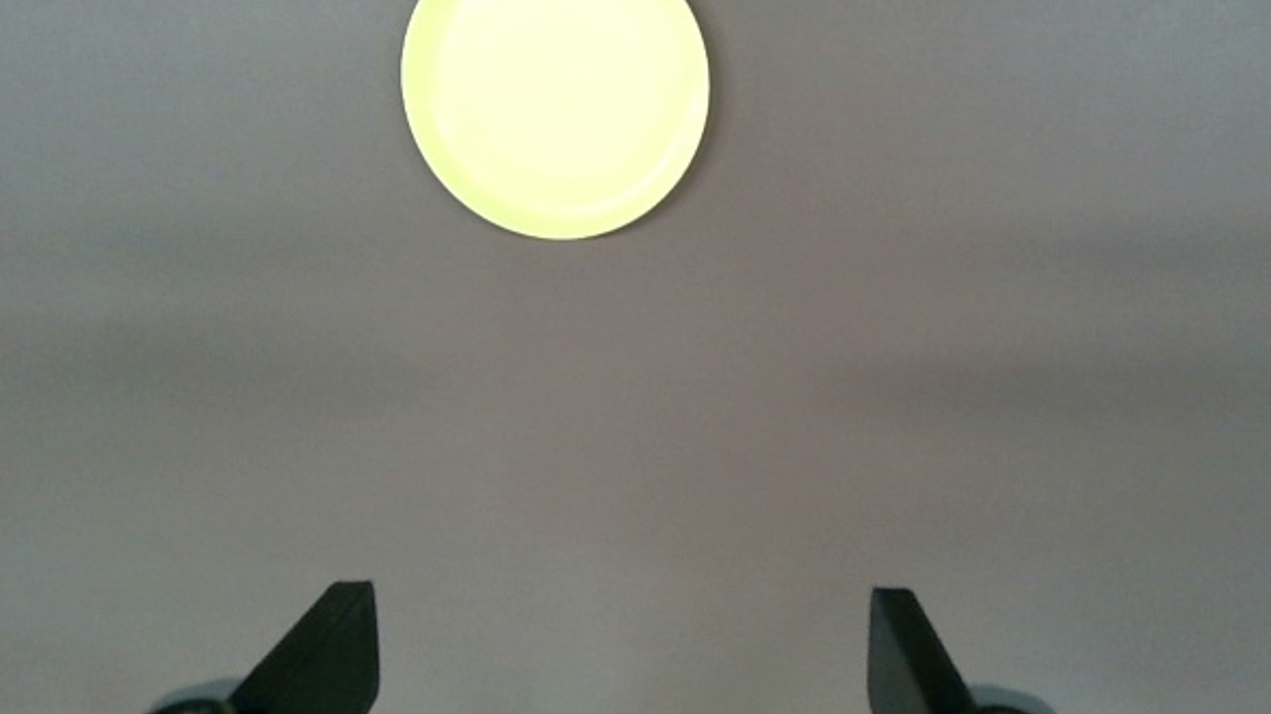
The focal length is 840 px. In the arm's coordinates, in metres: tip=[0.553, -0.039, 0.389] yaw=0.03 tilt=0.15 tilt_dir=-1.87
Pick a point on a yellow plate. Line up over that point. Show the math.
Yellow plate: pixel (557, 78)
Going straight down, the gripper lands at: (694, 239)
Offset right in the picture ~ -0.082 m
Offset up in the picture ~ 0.103 m
Picture right, in the arm's axes = (cos(yaw), sin(yaw)) = (cos(0.03), sin(0.03)) = (1.000, 0.030)
Picture up, in the arm's axes = (-sin(yaw), cos(yaw)) = (-0.030, 1.000)
Move = offset right * picture right + offset up * picture up = -0.082 * (1.000, 0.030) + 0.103 * (-0.030, 1.000) = (-0.085, 0.101) m
Goal = tip + move = (0.553, -0.039) + (-0.085, 0.101) = (0.468, 0.062) m
Length of the move = sqrt((-0.085)**2 + 0.101**2) = 0.132 m
Lined up already (within 0.02 m)? 0.132 >= 0.02, so no
